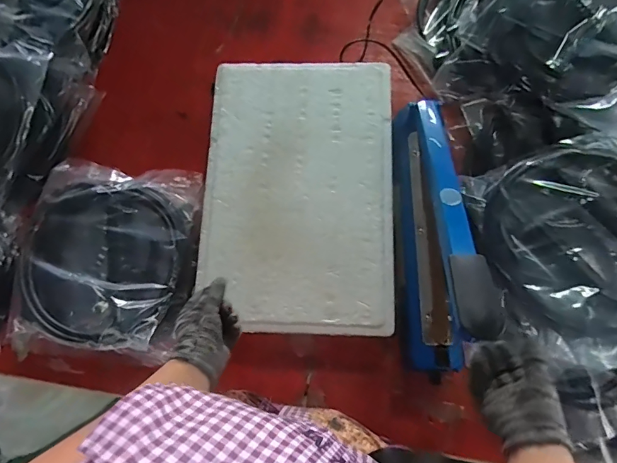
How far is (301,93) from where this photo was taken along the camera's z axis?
66.3 centimetres

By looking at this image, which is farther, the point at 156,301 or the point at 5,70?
the point at 5,70

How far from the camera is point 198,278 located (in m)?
0.596

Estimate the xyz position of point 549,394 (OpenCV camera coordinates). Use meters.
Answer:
(0.248, 0.168, 0.426)

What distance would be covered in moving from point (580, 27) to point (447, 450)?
24.79 inches

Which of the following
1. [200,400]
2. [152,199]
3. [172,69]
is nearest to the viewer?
[200,400]

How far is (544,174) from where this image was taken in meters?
0.576

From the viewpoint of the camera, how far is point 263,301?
22.83 inches

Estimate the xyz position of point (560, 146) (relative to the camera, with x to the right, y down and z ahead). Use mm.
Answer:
(360, -122, 592)

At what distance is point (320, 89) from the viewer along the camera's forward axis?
66.5cm

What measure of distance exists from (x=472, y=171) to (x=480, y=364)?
1.011ft

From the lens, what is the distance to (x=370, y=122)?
645 millimetres

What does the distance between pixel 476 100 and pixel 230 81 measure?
1.341 ft

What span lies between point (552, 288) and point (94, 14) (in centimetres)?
85.3

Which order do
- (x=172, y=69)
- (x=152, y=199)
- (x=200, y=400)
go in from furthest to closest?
1. (x=172, y=69)
2. (x=152, y=199)
3. (x=200, y=400)

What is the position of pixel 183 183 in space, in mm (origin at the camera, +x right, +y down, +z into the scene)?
(-201, -78, 658)

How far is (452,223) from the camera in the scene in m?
0.456

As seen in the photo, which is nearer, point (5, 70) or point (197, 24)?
point (5, 70)

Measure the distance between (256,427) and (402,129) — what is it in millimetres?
501

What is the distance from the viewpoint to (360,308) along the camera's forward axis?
0.573 meters

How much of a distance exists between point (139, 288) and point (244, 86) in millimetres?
356

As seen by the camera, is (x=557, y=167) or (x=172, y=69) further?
(x=172, y=69)

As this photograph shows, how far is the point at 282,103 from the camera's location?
655mm
